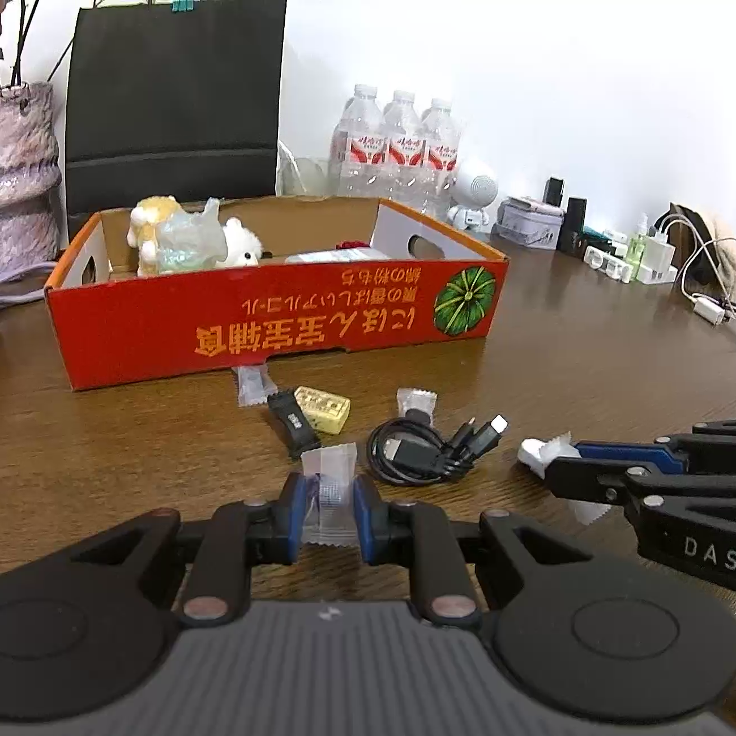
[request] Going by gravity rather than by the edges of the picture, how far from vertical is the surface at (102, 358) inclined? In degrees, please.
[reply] 3
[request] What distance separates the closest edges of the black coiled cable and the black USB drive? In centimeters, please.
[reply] 2.4
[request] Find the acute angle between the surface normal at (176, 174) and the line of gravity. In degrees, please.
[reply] 88
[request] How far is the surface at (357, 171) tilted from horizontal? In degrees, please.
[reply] 80
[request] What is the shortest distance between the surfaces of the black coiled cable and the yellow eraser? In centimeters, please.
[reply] 2.3
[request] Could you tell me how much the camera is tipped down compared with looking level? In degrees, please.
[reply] 32
